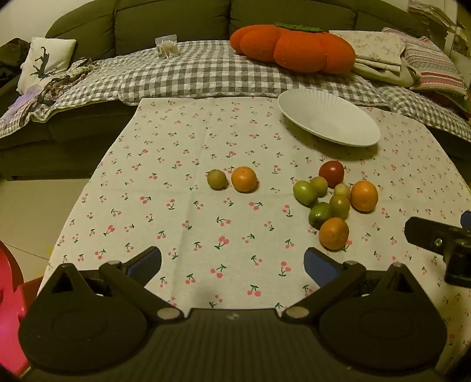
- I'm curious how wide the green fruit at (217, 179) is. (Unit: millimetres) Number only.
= 26
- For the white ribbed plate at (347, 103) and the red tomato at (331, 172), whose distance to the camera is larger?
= white ribbed plate
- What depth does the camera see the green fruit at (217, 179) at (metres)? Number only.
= 0.30
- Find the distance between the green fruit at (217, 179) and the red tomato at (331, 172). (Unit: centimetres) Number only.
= 16
